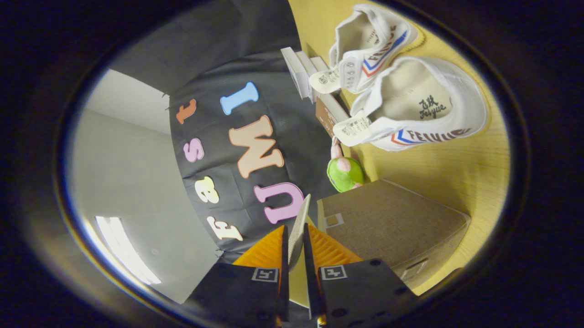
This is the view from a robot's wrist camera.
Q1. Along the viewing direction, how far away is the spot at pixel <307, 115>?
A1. 0.830 meters

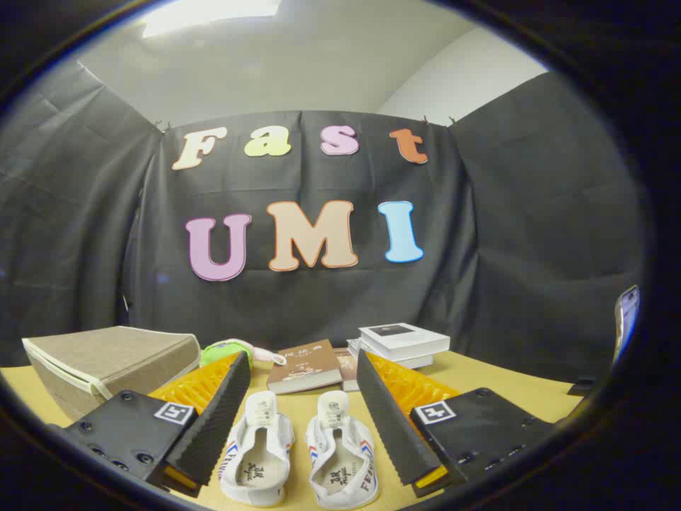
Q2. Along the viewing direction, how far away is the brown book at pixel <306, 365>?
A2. 0.493 meters

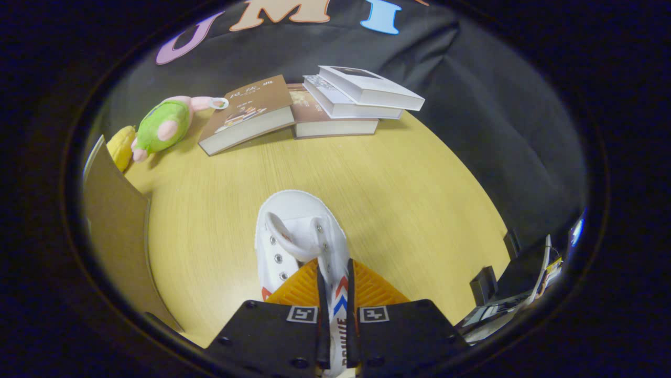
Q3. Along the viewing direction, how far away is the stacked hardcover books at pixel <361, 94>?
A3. 0.236 meters

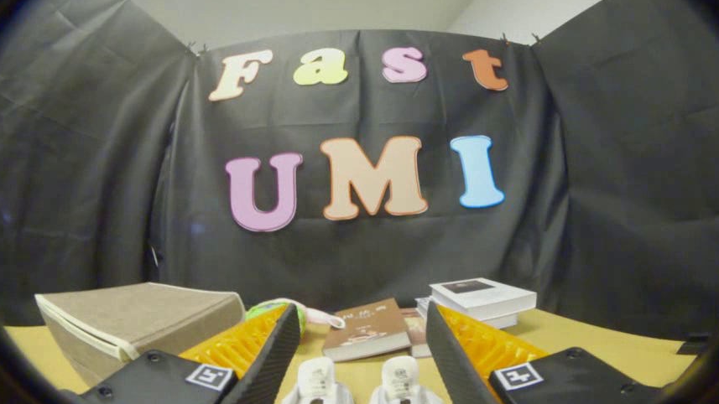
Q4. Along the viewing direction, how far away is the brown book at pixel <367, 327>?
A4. 0.507 meters

